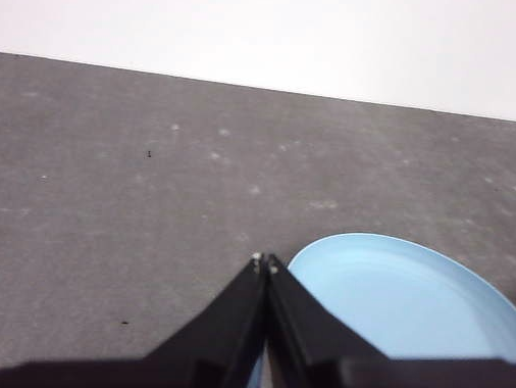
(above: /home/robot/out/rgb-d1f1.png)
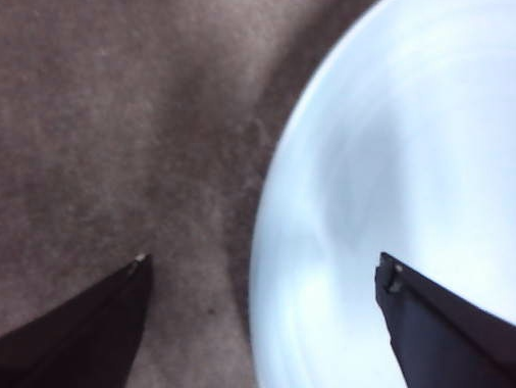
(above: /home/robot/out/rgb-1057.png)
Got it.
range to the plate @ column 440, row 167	16 centimetres
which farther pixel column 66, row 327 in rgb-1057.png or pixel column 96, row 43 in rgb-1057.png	pixel column 96, row 43 in rgb-1057.png
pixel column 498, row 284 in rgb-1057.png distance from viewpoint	16 centimetres
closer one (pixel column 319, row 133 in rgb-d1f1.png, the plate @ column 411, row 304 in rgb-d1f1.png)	the plate @ column 411, row 304 in rgb-d1f1.png
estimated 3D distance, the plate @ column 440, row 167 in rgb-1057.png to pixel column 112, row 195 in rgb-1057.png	11 centimetres
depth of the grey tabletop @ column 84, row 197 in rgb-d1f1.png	44 centimetres
